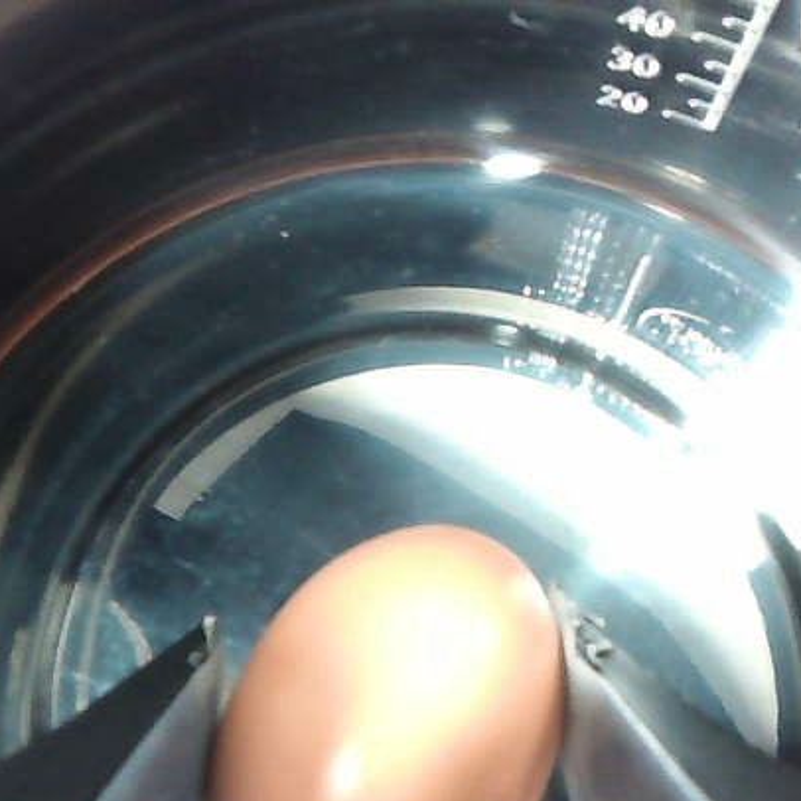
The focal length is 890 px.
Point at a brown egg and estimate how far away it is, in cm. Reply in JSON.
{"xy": [391, 730], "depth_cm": 10.2}
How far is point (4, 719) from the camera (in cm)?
15.2
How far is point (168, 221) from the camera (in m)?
0.146
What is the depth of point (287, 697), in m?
0.108
